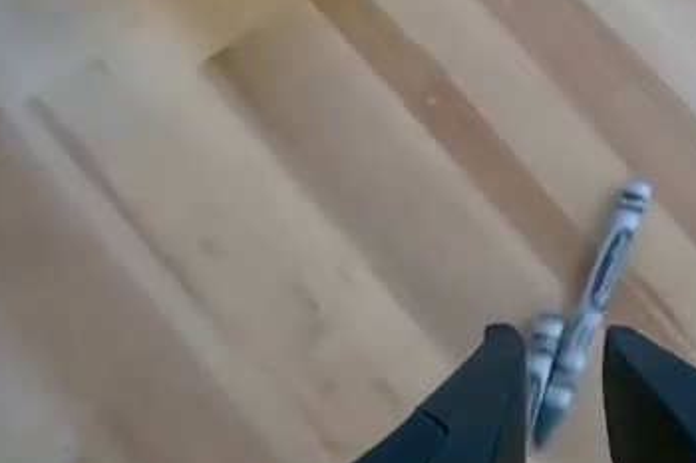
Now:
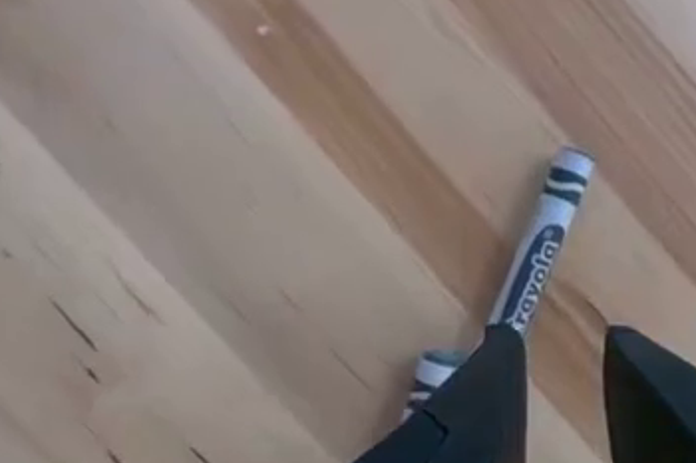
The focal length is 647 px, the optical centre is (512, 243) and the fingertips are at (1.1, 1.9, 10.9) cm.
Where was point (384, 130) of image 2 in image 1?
[509, 165]
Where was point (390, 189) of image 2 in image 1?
[513, 204]
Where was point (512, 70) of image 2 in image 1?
[593, 126]
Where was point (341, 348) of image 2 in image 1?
[482, 312]
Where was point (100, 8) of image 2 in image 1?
[328, 89]
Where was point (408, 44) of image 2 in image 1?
[525, 109]
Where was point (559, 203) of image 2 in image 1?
[629, 213]
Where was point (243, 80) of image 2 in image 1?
[418, 133]
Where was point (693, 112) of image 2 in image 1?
out of view
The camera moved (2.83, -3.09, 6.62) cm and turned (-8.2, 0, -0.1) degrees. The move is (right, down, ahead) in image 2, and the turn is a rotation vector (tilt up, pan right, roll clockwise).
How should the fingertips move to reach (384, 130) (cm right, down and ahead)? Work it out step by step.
In image 1: (509, 165)
Lens distortion: small
Without the rotation = (509, 165) rotated by (8.2, 0, 0.1) degrees = (509, 69)
Parallax in x = 509 − 384 = 125 px
Pixels from centre = 509 − 512 = -3 px
Depth = (focal length × move right − pixels from centre × move ahead) / parallax = (647 × 2.83 − (-3) × 6.62) / 125 = (1831.01 − (-19.86)) / 125 = 1850.87 / 125 = 14.8 cm
Right of the camera = (x − centre x) × depth / focal length = (384 − 512) × 14.8 / 647 = -2.9 cm
Down from the camera = (y − centre y) × depth / focal length = (130 − 243) × 14.8 / 647 = -2.6 cm
From the fingertips = (right, down, depth) − fingertips = (-2.9, -2.6, 14.8) − (1.1, 1.9, 10.9) = (-4.0, -4.5, 3.9) cm
Between the fingers? no
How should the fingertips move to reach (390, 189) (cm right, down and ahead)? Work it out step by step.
In image 1: (513, 204)
Lens distortion: small
Without the rotation = (513, 204) rotated by (8.2, 0, 0.1) degrees = (513, 110)
Parallax in x = 513 − 390 = 123 px
Pixels from centre = 513 − 512 = 1 px
Depth = (focal length × move right − pixels from centre × move ahead) / parallax = (647 × 2.83 − 1 × 6.62) / 123 = (1831.01 − 6.62) / 123 = 1824.39 / 123 = 14.8 cm
Right of the camera = (x − centre x) × depth / focal length = (390 − 512) × 14.8 / 647 = -2.8 cm
Down from the camera = (y − centre y) × depth / focal length = (189 − 243) × 14.8 / 647 = -1.2 cm
From the fingertips = (right, down, depth) − fingertips = (-2.8, -1.2, 14.8) − (1.1, 1.9, 10.9) = (-3.9, -3.1, 3.9) cm
Between the fingers? no
